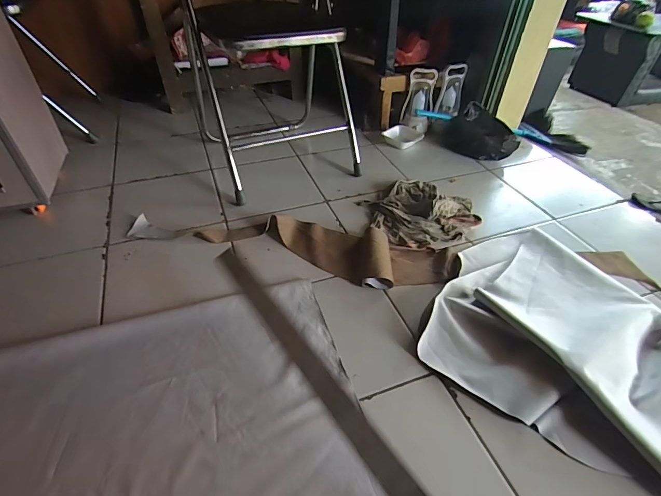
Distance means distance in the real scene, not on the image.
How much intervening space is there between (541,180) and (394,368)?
0.96 metres

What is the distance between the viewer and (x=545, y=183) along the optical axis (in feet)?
4.19

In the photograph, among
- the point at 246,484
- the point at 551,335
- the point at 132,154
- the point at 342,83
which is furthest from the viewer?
the point at 132,154

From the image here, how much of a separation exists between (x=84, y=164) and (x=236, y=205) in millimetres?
555

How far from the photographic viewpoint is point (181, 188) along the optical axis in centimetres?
113.4

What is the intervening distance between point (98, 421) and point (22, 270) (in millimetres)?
469

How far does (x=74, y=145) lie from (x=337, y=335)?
1.06 meters

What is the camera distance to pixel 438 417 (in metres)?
0.64

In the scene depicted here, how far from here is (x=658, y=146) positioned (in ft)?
4.87

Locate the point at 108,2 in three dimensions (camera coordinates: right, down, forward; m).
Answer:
(-0.856, -0.946, 1.439)

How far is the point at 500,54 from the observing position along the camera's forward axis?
1.23 metres

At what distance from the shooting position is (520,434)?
62.4cm

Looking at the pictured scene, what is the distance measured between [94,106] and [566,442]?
1822 mm

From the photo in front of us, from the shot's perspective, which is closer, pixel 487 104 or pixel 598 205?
pixel 598 205

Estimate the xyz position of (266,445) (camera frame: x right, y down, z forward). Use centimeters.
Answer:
(-10.3, 32.1, 60.6)

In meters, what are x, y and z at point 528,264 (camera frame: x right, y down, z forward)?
(0.489, 0.042, 0.922)

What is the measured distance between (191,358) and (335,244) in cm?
42.8

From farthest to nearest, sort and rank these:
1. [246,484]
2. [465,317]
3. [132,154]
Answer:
[132,154]
[465,317]
[246,484]

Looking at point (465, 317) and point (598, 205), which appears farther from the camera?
point (598, 205)

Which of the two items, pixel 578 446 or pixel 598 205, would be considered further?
pixel 598 205

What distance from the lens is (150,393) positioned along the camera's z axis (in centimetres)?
66.5

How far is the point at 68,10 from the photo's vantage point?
1410mm

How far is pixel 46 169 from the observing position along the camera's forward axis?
3.292 feet
